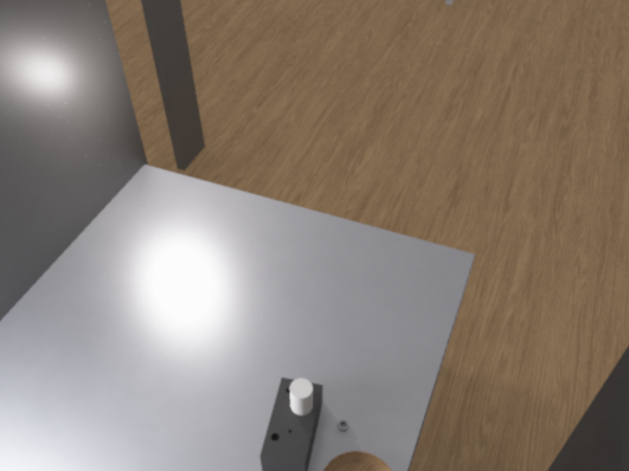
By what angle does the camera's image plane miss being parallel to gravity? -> 46 deg
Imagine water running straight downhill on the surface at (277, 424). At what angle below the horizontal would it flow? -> 0 deg
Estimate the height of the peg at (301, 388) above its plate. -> 5.0cm
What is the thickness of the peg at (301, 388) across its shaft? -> 3.3cm
